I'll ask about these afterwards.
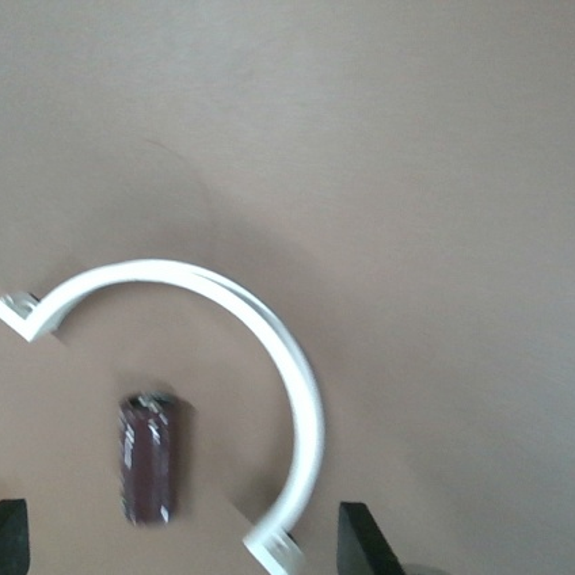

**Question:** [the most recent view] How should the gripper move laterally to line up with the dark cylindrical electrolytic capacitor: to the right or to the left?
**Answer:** Left

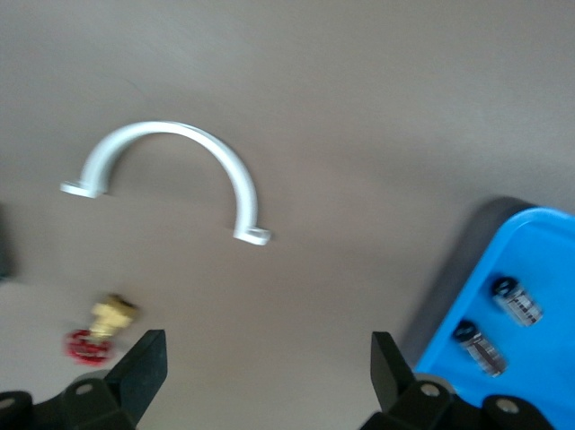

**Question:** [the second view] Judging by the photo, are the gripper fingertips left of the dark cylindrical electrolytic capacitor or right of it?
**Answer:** Left

